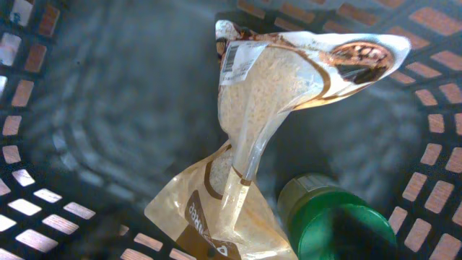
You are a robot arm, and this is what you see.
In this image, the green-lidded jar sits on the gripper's right.
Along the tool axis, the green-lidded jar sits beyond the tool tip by 68 mm.
